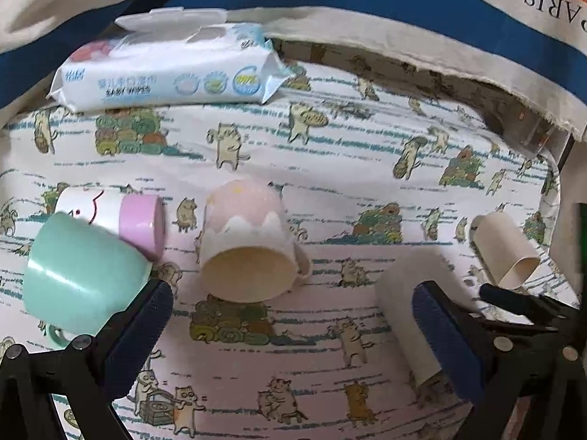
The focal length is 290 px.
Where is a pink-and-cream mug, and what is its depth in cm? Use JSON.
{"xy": [251, 258], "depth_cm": 22.5}
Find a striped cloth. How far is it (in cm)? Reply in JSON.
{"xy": [432, 0], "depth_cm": 22.7}
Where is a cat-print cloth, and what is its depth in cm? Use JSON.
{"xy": [290, 392], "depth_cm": 19.0}
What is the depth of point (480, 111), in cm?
40.6
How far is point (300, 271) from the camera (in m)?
0.296
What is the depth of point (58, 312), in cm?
13.9
